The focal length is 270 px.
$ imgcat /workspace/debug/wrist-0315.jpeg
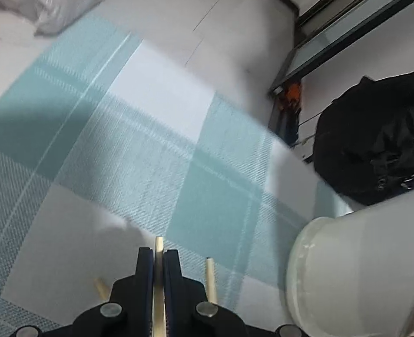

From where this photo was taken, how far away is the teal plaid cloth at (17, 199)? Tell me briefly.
About 11.5 cm from the camera.

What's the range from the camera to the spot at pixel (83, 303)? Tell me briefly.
Somewhere near 11.8 cm.

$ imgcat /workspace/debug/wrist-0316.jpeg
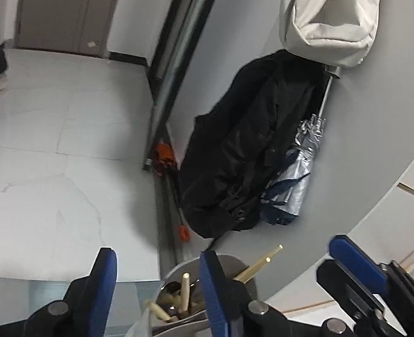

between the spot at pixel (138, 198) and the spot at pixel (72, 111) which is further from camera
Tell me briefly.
The spot at pixel (72, 111) is further away.

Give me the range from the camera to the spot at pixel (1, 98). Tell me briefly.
Roughly 116.2 cm.

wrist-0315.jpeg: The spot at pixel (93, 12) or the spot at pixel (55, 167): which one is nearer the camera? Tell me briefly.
The spot at pixel (55, 167), it seems.

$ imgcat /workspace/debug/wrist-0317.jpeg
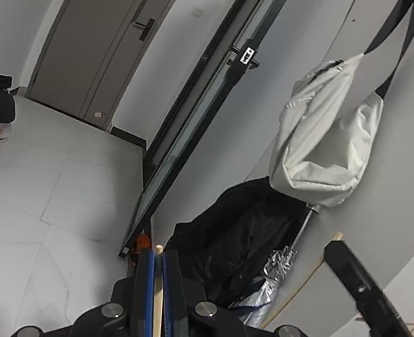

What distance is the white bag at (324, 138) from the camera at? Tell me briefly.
It's 48.8 cm away.

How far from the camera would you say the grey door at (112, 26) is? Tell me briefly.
Roughly 193.0 cm from the viewpoint.

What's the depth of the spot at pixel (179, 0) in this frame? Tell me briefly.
Its depth is about 193.9 cm.

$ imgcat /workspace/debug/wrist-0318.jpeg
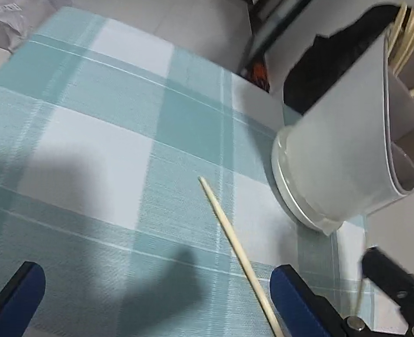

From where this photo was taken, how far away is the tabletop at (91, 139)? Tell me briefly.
Roughly 16.4 cm.

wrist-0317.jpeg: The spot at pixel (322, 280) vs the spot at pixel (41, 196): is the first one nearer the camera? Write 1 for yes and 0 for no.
1

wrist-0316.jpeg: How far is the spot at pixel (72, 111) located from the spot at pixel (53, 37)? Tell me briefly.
Straight line: 114.8 cm.

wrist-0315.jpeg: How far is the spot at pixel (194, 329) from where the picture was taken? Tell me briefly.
Depth: 7.2 cm.

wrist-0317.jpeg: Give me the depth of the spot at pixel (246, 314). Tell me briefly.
46.5 cm or so.

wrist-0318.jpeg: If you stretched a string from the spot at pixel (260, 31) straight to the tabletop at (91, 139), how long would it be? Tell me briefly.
It comes to 153.0 cm.

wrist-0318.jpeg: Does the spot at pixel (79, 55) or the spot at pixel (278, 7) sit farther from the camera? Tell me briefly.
The spot at pixel (278, 7), by depth.

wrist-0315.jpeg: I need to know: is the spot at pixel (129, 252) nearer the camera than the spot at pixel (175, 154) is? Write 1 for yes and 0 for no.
1

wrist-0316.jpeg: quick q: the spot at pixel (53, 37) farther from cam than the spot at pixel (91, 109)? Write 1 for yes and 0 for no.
1

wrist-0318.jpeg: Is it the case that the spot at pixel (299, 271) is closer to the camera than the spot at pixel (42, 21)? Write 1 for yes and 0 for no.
1

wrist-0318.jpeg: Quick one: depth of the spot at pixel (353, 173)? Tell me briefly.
Close to 17.7 cm.

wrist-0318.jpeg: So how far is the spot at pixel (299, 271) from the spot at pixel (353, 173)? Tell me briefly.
About 9.5 cm.

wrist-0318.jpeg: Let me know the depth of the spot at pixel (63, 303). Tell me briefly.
Around 11.0 cm.

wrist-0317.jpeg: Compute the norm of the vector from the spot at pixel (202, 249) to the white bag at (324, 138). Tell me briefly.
Just about 35.2 cm.

